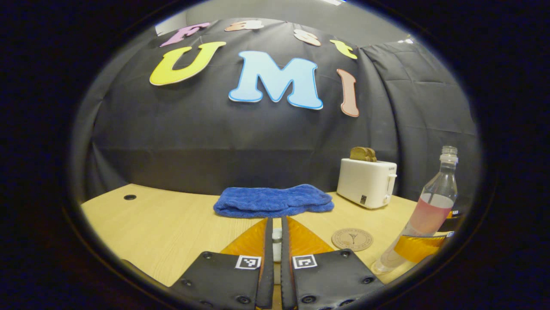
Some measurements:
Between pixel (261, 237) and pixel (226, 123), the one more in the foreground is pixel (261, 237).
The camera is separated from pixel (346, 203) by 0.434 m.
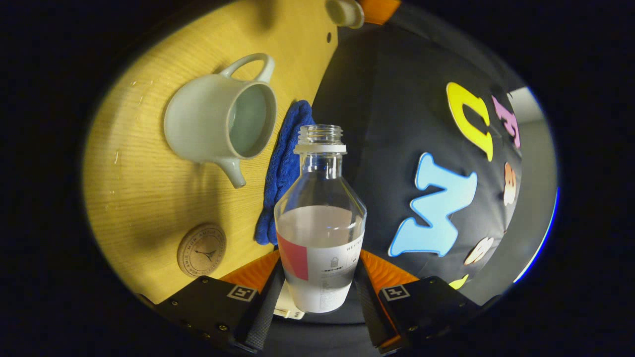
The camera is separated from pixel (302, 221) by 0.079 m.
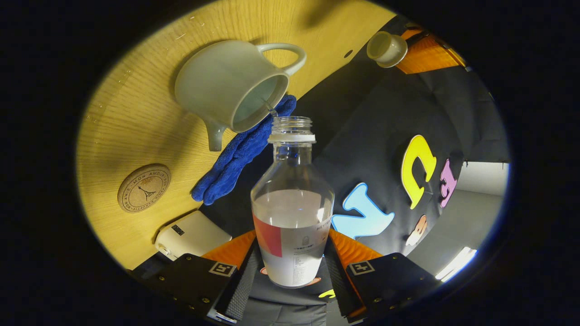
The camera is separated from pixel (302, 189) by 0.085 m.
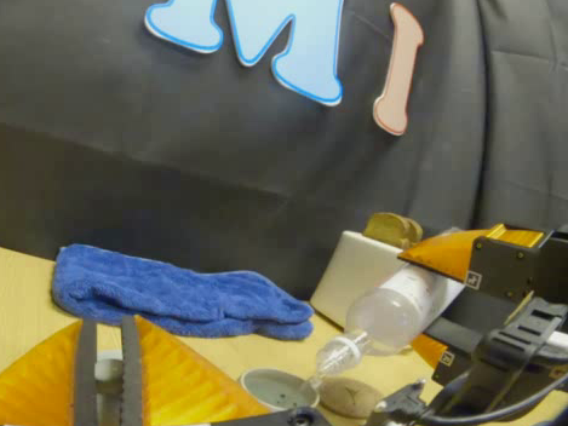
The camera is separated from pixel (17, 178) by 0.419 m.
